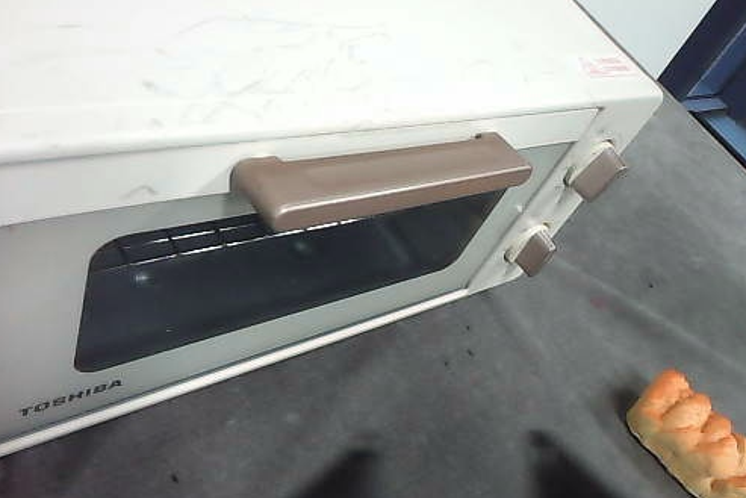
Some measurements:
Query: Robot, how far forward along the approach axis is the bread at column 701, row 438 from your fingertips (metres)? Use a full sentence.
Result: Depth-wise, along the approach, the bread at column 701, row 438 lies in front of the fingers by 0.312 metres.
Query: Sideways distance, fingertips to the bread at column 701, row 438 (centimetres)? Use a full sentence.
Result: The side offset from the fingertips to the bread at column 701, row 438 works out to 17.1 centimetres right.
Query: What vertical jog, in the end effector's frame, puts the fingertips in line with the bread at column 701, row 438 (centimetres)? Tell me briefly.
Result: Go 19.7 centimetres down.
